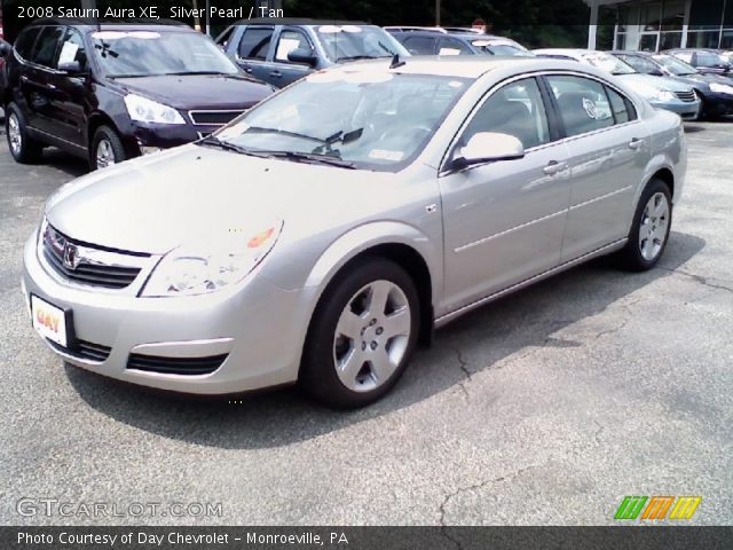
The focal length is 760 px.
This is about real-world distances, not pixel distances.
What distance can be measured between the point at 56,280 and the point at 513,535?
6.97ft

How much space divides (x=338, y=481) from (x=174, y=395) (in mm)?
754

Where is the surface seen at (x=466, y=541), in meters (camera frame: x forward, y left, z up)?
(2.58, -0.34, -0.91)

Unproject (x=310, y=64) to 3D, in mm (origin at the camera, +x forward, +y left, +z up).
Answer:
(10078, 740, 2799)

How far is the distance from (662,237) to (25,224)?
206 inches

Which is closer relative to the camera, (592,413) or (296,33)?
(592,413)

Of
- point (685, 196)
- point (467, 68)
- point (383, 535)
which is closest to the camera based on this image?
point (383, 535)

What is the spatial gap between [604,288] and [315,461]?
2.92m

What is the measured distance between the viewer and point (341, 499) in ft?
9.13

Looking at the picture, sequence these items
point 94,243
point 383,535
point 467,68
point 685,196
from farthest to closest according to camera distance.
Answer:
point 685,196, point 467,68, point 94,243, point 383,535

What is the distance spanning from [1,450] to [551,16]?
52344 mm

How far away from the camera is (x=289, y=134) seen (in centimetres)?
412

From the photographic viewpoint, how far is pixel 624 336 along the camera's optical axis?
4.34m

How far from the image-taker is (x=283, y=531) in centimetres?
261

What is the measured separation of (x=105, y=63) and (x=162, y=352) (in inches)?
216

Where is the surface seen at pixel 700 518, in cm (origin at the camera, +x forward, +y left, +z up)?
(271, -120, -87)

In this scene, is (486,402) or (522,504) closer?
(522,504)

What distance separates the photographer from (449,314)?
12.6 feet

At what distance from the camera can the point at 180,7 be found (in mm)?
30219

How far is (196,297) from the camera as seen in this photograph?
2.91 metres

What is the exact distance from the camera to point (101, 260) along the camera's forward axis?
10.1 ft

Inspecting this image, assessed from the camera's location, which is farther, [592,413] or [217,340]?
[592,413]

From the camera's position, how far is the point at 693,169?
10023 millimetres
